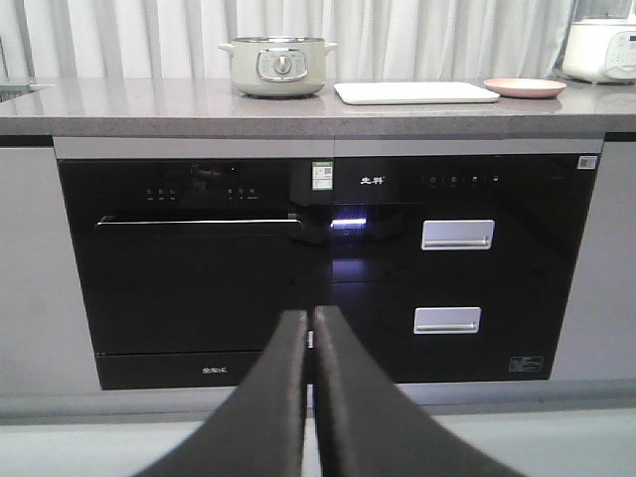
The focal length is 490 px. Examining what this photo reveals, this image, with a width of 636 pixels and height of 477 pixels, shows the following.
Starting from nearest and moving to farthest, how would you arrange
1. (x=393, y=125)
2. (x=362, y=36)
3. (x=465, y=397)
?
1. (x=393, y=125)
2. (x=465, y=397)
3. (x=362, y=36)

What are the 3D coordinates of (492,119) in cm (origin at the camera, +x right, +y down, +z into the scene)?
(38.9, -20.3, 103.7)

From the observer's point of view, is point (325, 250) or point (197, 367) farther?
point (197, 367)

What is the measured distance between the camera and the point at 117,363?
48.96 inches

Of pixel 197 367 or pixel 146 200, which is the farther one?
pixel 197 367

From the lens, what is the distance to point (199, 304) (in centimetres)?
118.8

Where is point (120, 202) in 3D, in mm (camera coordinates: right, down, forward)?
(-407, -31, 1085)

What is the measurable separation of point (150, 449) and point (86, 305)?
0.41 metres

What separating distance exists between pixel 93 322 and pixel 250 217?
465mm

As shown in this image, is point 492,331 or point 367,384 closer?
point 367,384

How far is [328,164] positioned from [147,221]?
42.2cm

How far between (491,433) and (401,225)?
0.63 metres

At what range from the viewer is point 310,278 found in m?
1.18

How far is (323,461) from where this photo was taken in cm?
9.9

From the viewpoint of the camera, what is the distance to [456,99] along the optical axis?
116.9 cm

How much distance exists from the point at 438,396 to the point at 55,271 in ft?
3.36

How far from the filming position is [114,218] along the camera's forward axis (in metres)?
1.09

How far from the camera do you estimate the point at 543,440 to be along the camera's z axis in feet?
4.18

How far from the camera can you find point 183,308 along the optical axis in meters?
1.19

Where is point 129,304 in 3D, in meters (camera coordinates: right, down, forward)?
(-0.420, 0.209, 1.175)

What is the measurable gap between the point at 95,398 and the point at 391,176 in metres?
0.95

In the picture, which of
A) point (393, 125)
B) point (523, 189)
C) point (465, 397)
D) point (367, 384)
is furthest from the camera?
point (465, 397)

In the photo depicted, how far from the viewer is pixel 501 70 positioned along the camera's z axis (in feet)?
5.38
